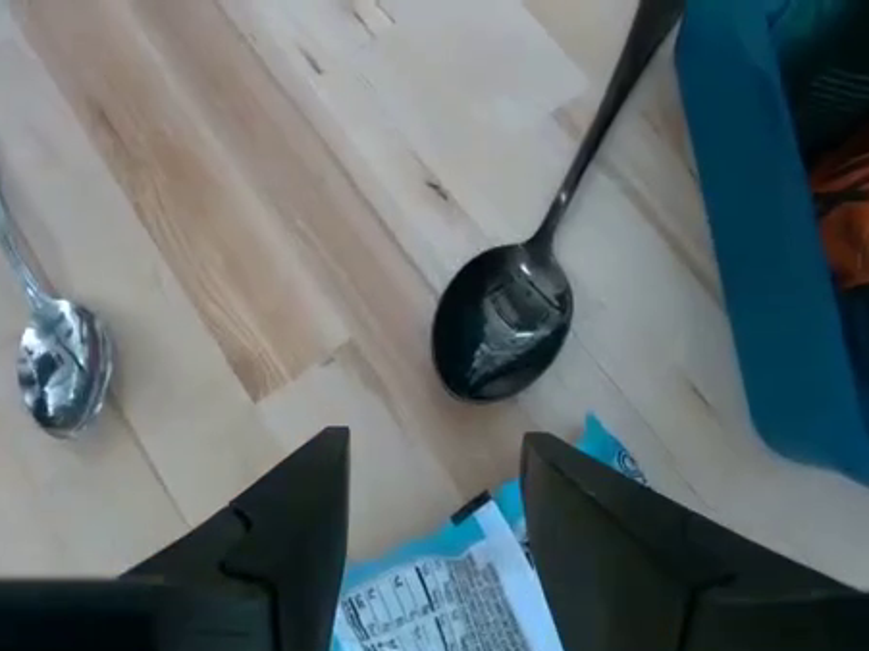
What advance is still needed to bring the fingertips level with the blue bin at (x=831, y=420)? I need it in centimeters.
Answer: 5.0 cm ahead.
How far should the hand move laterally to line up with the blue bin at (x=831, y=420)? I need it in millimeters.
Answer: That's 107 mm right.
